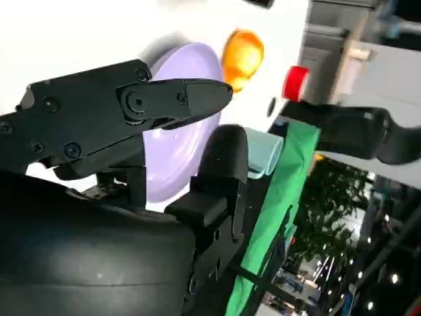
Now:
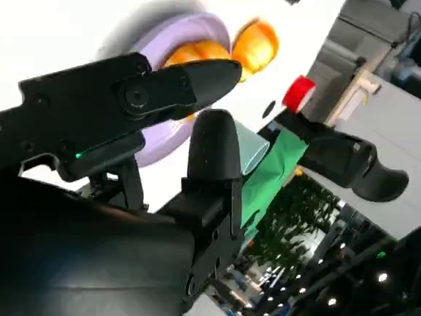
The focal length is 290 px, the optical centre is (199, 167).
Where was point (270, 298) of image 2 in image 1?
[329, 292]
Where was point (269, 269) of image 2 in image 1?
[319, 262]
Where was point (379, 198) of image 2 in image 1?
[407, 159]
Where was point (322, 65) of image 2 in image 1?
[309, 49]
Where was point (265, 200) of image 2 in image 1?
[295, 194]
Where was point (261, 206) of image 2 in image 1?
[292, 201]
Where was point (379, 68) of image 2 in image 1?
[365, 34]
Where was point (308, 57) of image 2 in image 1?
[294, 47]
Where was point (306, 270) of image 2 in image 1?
[357, 252]
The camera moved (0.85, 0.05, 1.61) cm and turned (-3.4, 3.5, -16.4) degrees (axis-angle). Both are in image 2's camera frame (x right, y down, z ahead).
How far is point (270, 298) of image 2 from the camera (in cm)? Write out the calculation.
Same point in image 1: (329, 292)
Lens distortion: small
Without the rotation = (329, 292) rotated by (3.4, -3.5, 16.4) degrees = (270, 297)
Parallax in y = 297 - 298 = -1 px, too small to triangulate
Depth: about 477.6 cm
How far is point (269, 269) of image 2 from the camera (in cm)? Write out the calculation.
Same point in image 1: (319, 262)
Lens distortion: small
Without the rotation = (319, 262) rotated by (3.4, -3.5, 16.4) degrees = (269, 268)
Parallax in y = 268 - 269 = -1 px, too small to triangulate
Depth: about 444.3 cm
